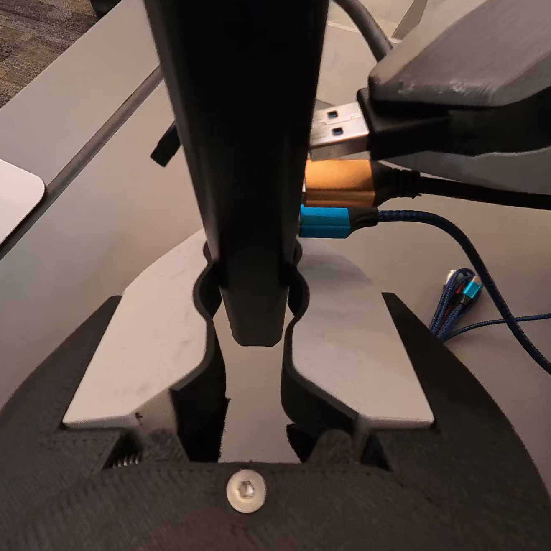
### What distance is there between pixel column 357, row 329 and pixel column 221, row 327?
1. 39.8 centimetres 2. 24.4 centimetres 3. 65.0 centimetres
2

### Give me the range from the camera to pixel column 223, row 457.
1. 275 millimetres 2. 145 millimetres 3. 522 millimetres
1

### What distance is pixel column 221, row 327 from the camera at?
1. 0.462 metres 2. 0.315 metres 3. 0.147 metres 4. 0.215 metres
2

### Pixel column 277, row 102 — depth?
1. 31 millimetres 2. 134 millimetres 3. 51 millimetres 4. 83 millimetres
3

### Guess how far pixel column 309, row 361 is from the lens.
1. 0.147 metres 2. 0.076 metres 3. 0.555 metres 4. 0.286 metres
2

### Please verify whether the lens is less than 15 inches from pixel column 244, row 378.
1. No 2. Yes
2

